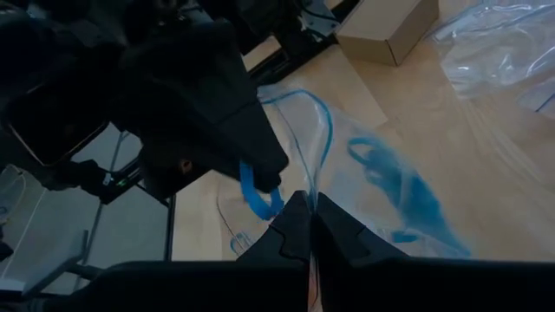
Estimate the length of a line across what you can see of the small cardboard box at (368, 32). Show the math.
Physical size ≈ 12.3 cm
Opposite edges: (337, 32), (424, 32)
Apparent size = 424 − 337 = 87 px
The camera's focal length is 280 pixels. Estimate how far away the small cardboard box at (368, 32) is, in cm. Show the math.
Depth = focal length × physical size / apparent size = 280 × 12.3 / 87 = 39.6 cm
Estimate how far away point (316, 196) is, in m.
0.100
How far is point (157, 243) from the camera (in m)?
1.678
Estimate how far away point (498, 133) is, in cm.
28.6
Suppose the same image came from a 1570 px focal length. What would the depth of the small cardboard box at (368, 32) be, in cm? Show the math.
Depth = focal length × physical size / apparent size = 1570 × 12.3 / 87 = 222.0 cm
